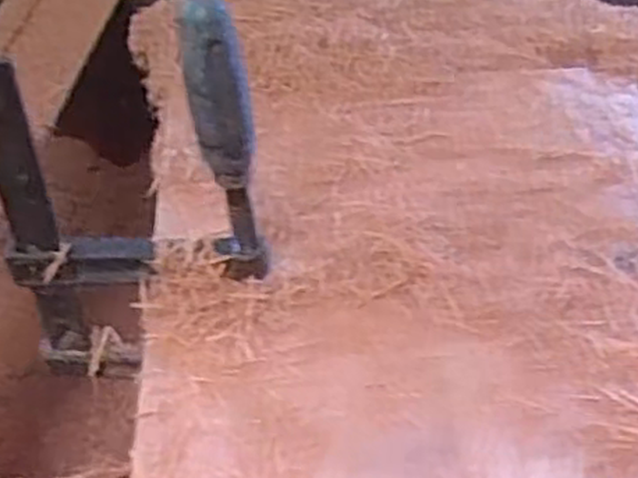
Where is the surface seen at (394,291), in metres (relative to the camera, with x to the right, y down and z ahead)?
(0.050, 0.035, 0.557)

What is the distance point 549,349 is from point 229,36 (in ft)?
0.91

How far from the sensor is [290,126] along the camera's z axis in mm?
689

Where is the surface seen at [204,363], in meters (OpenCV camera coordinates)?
(-0.071, 0.076, 0.523)

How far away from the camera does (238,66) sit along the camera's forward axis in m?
0.43

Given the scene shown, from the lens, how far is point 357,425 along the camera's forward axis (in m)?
0.49

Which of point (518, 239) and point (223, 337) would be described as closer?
point (223, 337)

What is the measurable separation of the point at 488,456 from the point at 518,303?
114 millimetres

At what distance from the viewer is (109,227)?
185.6 centimetres

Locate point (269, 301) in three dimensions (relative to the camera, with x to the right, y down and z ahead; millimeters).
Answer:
(-32, 40, 548)

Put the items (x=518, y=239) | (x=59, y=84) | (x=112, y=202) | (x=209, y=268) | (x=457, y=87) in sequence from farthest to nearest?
1. (x=112, y=202)
2. (x=59, y=84)
3. (x=457, y=87)
4. (x=518, y=239)
5. (x=209, y=268)

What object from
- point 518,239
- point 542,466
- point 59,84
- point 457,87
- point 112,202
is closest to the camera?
point 542,466

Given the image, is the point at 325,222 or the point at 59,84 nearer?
the point at 325,222

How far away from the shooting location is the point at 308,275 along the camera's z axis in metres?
0.57

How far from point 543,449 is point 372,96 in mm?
330

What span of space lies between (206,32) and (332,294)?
8.36 inches

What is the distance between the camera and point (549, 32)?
0.78 meters

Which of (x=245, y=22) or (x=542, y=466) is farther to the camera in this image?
(x=245, y=22)

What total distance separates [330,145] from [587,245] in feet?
0.67

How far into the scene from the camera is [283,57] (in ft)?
2.35

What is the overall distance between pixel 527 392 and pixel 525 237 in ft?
0.42

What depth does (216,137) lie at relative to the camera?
0.45 meters

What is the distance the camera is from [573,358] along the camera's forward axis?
527 millimetres
